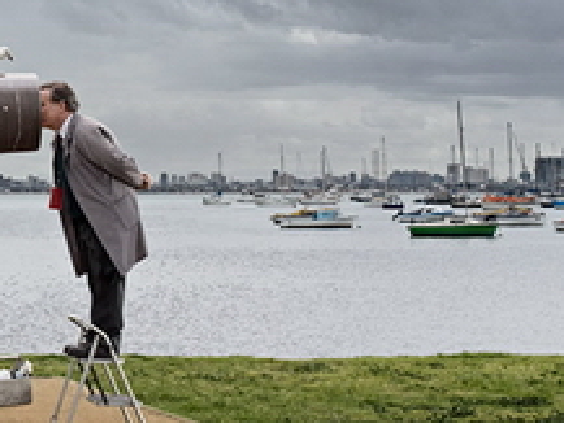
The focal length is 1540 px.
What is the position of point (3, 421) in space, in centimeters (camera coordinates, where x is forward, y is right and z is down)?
(1109, -201, 153)

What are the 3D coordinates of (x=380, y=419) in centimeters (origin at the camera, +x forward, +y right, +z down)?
(1165, 72, 154)

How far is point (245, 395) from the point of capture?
13.2 metres

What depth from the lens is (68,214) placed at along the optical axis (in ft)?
35.2

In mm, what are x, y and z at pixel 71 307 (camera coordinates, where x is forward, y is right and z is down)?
(50417, -6913, 3175)

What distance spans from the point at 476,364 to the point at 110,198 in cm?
787

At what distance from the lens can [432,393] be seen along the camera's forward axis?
45.3ft

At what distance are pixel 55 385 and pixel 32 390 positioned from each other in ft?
3.87

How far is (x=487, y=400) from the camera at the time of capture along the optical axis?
13103 mm

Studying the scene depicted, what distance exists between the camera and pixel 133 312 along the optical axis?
46528mm

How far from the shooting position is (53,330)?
128 feet

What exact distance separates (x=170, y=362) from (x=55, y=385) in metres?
3.19

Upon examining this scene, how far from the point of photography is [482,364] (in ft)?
57.2

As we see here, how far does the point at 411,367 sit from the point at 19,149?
22.1 feet

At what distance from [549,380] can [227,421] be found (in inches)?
192

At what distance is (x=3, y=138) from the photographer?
10.8 metres

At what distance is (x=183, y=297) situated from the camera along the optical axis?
180 ft
